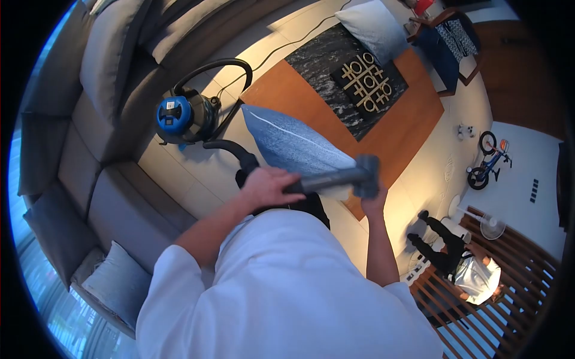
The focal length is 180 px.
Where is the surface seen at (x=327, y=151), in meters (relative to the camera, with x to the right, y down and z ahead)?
(0.100, -0.092, 0.498)

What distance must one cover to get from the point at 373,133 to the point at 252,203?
85.6 centimetres

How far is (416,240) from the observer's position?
6.100 feet

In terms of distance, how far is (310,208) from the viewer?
0.66 metres

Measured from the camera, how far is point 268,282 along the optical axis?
0.21 m

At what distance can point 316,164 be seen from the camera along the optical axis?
1.719 feet

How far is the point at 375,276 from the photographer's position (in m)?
0.38

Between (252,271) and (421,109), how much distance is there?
1363 mm

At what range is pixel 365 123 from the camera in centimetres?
95.0

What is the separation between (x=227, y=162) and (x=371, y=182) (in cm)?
104.2

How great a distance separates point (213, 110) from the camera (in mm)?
1032

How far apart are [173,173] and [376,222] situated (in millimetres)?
1358

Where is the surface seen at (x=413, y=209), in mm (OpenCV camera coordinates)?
(1441, 292, 1812)

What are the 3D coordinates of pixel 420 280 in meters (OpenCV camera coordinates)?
(2.007, 1.477, 2.039)

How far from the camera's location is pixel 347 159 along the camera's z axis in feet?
1.56

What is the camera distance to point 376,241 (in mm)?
423
